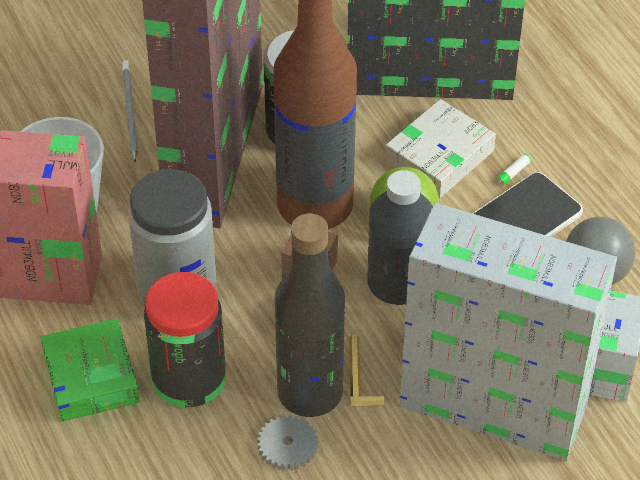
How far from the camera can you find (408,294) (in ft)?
4.97

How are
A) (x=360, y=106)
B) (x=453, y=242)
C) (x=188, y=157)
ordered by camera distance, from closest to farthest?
(x=453, y=242) < (x=188, y=157) < (x=360, y=106)

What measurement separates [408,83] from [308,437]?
437 millimetres

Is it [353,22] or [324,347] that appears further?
[353,22]

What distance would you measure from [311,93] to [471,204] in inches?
9.83

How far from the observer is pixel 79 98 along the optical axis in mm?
1888

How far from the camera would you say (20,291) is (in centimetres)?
171.0

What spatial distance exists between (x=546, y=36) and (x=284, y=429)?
576 mm

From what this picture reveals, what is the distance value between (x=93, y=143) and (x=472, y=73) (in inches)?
15.60

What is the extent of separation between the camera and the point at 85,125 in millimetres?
1751

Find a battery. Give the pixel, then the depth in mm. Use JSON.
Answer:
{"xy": [513, 169], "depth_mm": 1813}

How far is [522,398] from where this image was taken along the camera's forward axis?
156.2 centimetres

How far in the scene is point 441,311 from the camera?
1.51 meters

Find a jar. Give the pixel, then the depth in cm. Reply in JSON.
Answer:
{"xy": [170, 228], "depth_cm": 160.4}

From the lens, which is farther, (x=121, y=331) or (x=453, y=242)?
(x=121, y=331)

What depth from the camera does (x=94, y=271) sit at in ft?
5.64

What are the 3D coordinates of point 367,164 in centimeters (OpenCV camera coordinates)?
(4.8, -7.6, 183.1)

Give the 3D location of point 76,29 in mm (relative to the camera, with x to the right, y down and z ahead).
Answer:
(-262, -226, 1953)

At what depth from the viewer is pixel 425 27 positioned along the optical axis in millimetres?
1812
